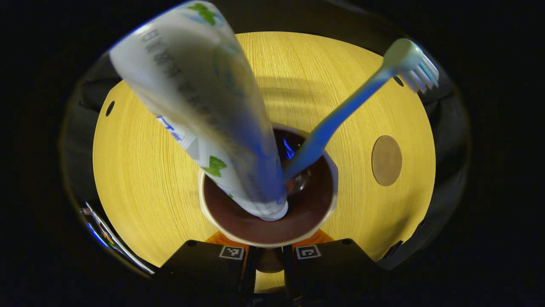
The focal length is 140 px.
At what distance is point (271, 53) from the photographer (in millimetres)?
212
